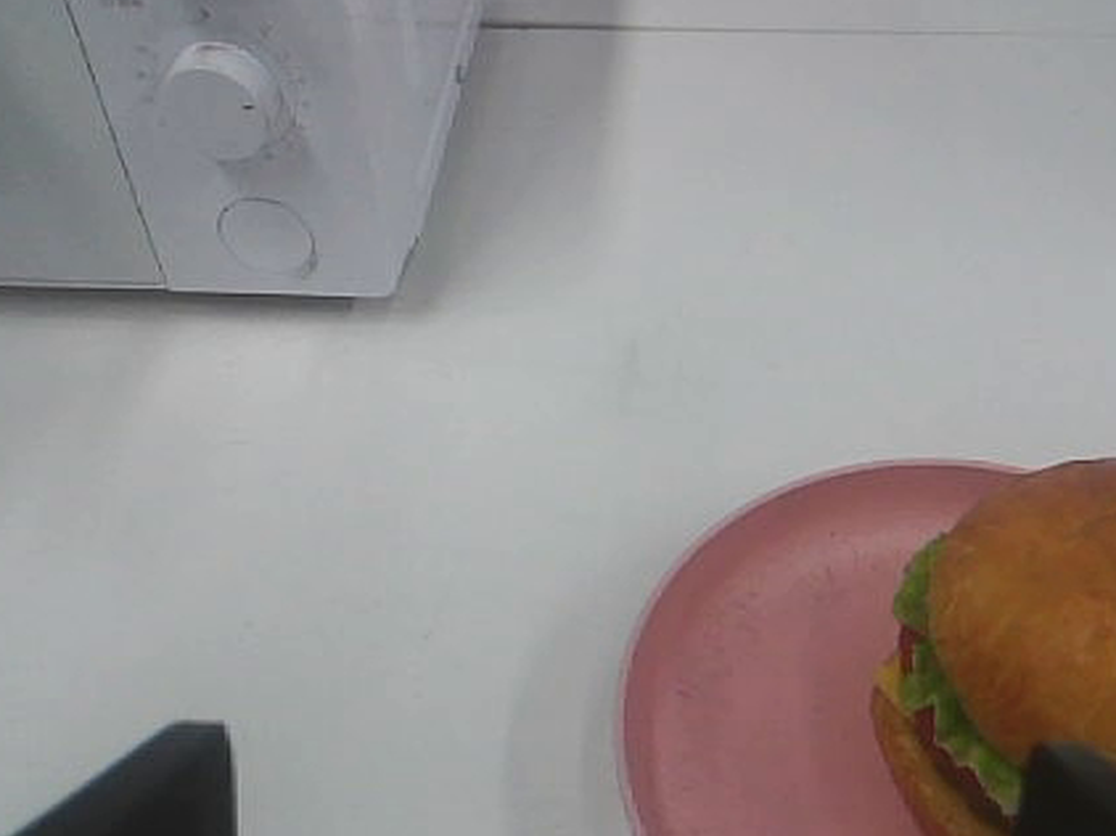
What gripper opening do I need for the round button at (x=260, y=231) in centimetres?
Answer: around 4 cm
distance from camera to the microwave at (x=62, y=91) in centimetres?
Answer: around 46 cm
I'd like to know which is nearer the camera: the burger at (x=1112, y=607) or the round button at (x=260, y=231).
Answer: the burger
